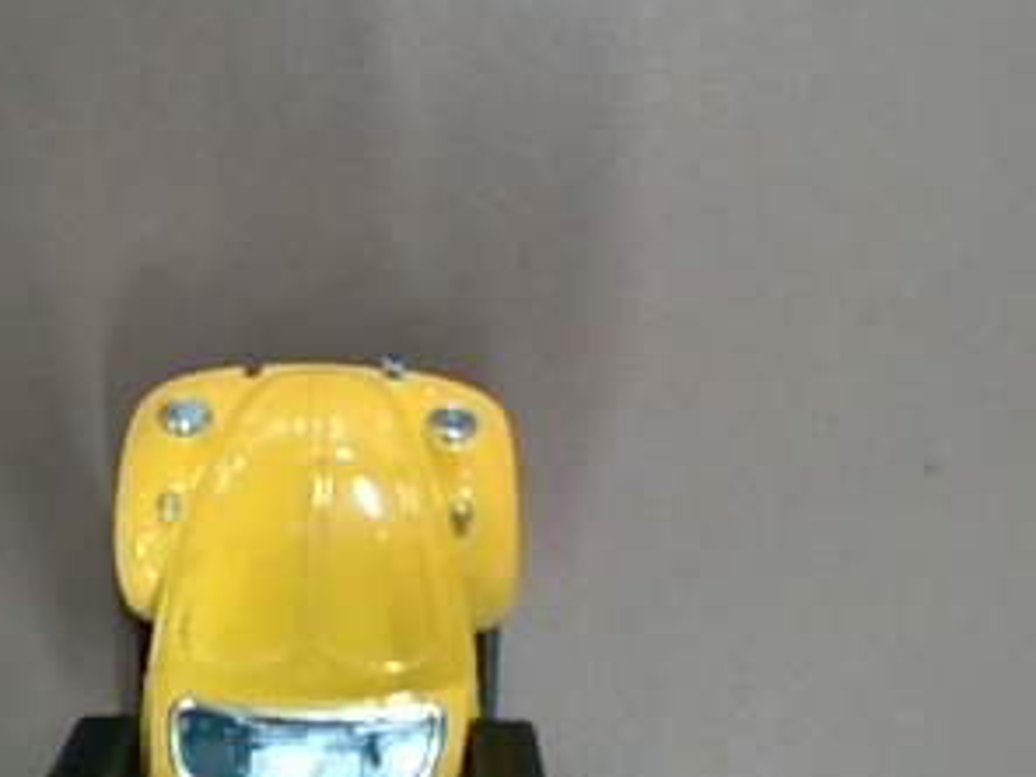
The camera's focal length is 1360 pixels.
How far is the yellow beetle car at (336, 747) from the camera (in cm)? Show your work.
Actual size ~ 3.3 cm
Opposite edges: (145, 747), (463, 747)
Size in pixels = 463 - 145 = 318 px
Distance = focal length * actual size / size in pixels = 1360 * 3.3 / 318 = 14.1 cm
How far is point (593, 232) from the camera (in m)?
0.173
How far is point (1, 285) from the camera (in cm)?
17.2
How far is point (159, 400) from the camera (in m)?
0.155
